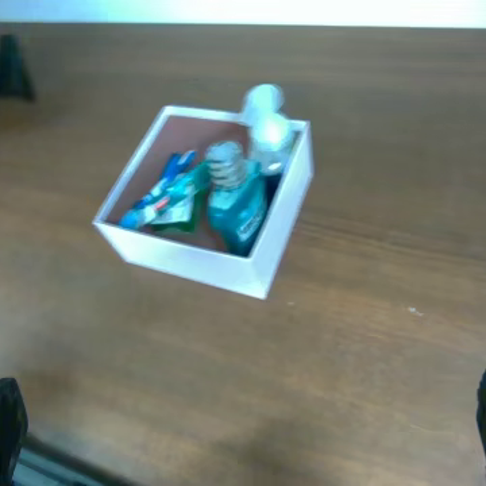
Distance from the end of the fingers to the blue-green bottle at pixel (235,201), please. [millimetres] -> The blue-green bottle at pixel (235,201) is 326 mm away.
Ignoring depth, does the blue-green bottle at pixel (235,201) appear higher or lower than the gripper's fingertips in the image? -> The blue-green bottle at pixel (235,201) is higher in the image.
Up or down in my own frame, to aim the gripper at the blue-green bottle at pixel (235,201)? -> In the gripper's frame, pointing straight at the blue-green bottle at pixel (235,201) requires the gripper to move down.
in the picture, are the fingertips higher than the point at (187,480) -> Yes.
